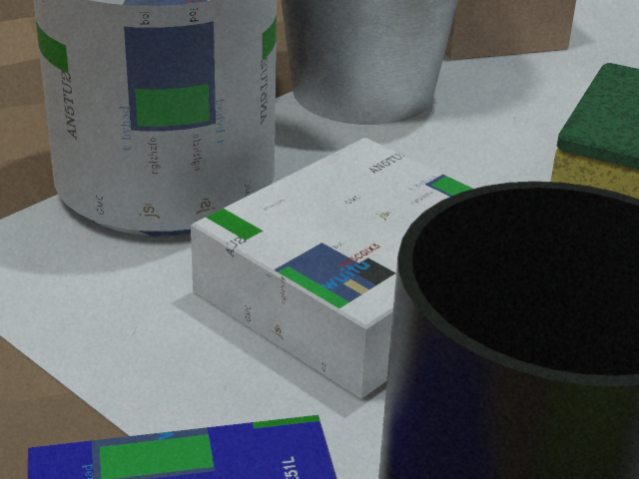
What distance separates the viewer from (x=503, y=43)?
0.542 metres

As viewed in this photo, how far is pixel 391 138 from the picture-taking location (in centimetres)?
47.4

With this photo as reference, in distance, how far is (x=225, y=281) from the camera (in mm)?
364

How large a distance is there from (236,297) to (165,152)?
57 mm

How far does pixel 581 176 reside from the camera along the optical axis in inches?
15.90

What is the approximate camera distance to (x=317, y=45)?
18.33 inches

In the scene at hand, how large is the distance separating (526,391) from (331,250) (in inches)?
5.84

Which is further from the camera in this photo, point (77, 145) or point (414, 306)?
point (77, 145)

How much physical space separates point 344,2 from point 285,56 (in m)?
0.097

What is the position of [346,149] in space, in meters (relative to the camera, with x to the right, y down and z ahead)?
(0.010, -0.032, 0.408)

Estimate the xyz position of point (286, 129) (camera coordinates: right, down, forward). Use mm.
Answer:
(-14, -46, 478)

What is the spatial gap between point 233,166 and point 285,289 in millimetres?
71

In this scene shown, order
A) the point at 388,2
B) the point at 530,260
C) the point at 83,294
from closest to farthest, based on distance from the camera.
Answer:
1. the point at 530,260
2. the point at 83,294
3. the point at 388,2

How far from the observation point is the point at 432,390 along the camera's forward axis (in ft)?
0.749

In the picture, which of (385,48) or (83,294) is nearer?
(83,294)

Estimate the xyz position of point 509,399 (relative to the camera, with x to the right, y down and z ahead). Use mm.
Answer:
(36, 30, 215)

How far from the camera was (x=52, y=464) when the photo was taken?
10.76 inches

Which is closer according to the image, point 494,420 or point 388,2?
point 494,420

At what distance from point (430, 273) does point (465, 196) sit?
0.064ft

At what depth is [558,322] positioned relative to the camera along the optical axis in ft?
0.939

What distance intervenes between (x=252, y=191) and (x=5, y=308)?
9.7 centimetres

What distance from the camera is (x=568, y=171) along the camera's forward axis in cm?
40.5

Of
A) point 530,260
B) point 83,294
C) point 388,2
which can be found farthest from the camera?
point 388,2
